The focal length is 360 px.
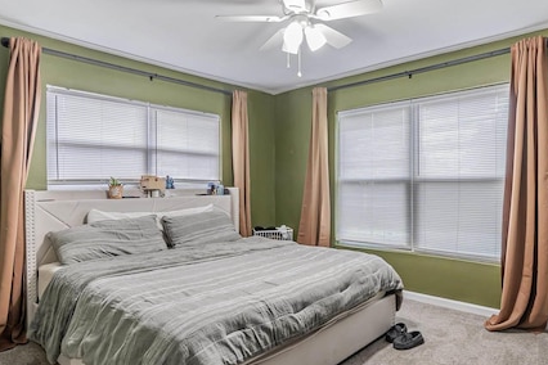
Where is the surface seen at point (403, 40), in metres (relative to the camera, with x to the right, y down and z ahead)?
(1.24, -1.35, 3.39)

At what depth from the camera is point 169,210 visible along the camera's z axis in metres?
3.91

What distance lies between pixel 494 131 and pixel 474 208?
0.77m

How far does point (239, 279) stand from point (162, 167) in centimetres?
222

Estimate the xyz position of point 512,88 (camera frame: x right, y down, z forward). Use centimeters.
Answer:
(215, -85, 313)

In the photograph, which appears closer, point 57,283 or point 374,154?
point 57,283

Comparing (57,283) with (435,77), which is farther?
(435,77)

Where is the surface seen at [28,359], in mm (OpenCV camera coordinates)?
(-1759, 1279, 2717)

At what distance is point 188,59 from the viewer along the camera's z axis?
4013 mm

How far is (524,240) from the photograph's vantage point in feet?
9.99

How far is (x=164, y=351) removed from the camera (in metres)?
1.63

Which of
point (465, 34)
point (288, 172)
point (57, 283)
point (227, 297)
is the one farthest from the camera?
point (288, 172)

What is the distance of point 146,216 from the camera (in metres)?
3.47

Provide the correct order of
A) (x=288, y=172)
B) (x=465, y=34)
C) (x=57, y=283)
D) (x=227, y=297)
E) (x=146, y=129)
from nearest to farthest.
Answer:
(x=227, y=297) → (x=57, y=283) → (x=465, y=34) → (x=146, y=129) → (x=288, y=172)

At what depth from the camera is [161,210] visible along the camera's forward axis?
12.7ft

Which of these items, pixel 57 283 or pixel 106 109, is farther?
pixel 106 109

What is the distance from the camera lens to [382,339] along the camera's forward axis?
2.87m

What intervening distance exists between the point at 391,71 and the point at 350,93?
572 mm

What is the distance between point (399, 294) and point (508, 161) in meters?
1.55

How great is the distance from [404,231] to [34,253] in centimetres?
355

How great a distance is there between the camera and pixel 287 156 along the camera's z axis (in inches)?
204

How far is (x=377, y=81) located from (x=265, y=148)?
72.2 inches

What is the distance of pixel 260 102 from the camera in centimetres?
518
